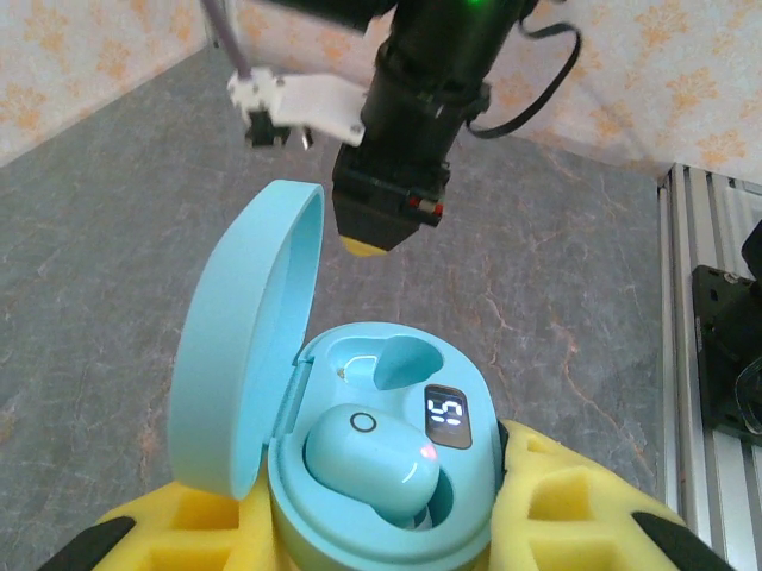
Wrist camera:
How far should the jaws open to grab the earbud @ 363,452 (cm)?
About 1.3 centimetres.
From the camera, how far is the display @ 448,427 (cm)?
Maybe 8.3 centimetres.
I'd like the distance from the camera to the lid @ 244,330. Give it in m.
The lid @ 244,330 sits about 0.052 metres away.
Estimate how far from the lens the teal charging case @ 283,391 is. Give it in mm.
It's roughly 85 millimetres from the lens.
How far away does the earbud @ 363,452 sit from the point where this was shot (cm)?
Looks like 6.7 centimetres.
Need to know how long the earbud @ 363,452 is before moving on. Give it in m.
Roughly 0.021 metres at its longest.
